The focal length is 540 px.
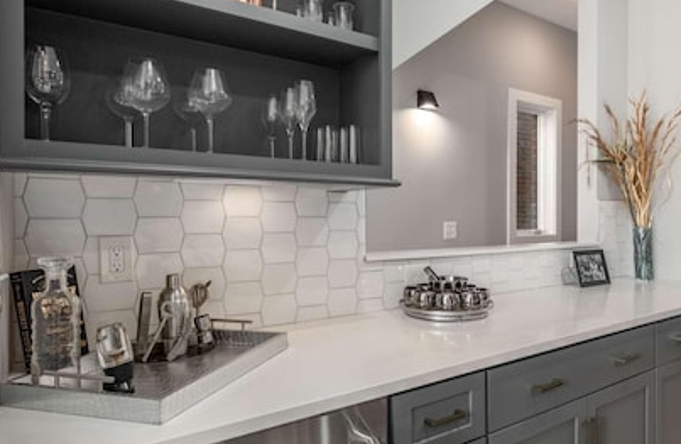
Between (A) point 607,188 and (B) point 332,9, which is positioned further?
(A) point 607,188

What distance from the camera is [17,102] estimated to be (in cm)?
109

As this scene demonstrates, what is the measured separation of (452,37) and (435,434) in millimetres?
3194

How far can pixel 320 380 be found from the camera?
3.90ft

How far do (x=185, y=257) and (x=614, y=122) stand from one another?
7.70ft

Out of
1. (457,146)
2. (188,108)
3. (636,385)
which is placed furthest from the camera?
(457,146)

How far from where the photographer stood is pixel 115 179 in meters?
1.49

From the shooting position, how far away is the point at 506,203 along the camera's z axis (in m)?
4.23

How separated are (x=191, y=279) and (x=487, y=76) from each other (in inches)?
126

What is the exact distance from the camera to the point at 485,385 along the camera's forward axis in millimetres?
1335

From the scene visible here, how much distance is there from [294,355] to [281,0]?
1.10 meters

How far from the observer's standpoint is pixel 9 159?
3.54 ft

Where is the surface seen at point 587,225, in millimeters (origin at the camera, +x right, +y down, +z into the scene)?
(1317, 19, 2729)

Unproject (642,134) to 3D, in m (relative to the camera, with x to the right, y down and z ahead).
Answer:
(1.60, -0.46, 2.67)

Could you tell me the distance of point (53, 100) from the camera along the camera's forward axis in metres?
1.27

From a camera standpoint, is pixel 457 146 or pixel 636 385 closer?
pixel 636 385

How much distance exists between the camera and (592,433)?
1.58 m

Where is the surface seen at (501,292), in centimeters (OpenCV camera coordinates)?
(71, 31, 230)

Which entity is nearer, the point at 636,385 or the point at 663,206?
the point at 636,385

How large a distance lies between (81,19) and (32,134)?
1.05 feet

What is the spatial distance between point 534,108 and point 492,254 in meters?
2.70

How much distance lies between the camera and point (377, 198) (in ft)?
10.4

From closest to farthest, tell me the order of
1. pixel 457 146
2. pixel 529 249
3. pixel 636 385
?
1. pixel 636 385
2. pixel 529 249
3. pixel 457 146
